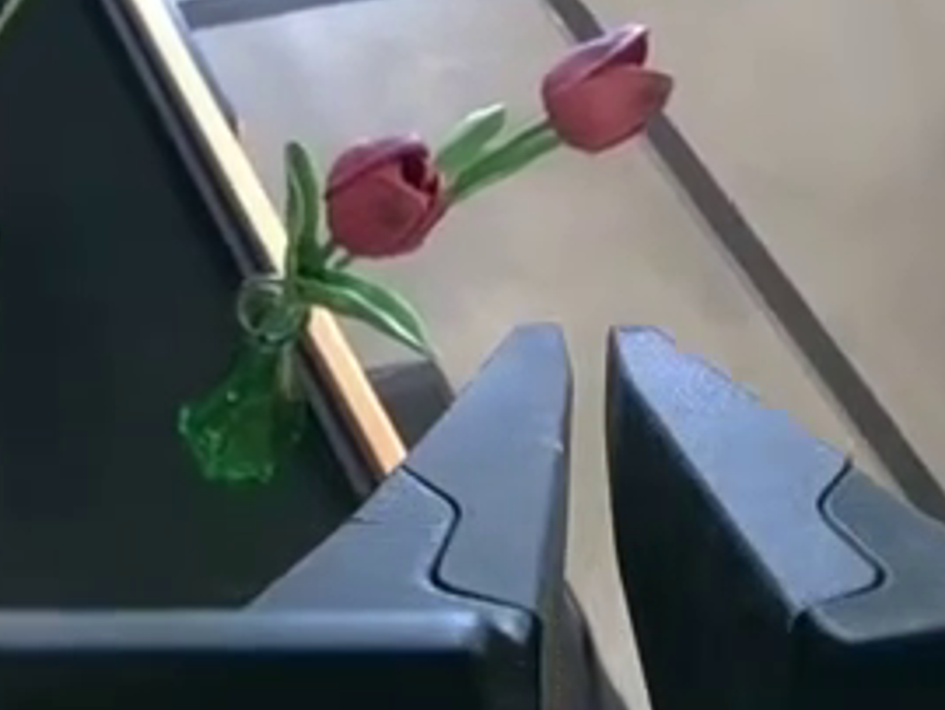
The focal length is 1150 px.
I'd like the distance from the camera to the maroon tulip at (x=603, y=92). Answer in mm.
Approximately 398 mm.
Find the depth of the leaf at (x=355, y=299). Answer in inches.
About 15.7 in.
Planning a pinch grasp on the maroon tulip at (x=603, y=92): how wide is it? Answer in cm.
Approximately 4.0 cm.
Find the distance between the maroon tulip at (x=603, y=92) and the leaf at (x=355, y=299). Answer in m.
About 0.112 m.
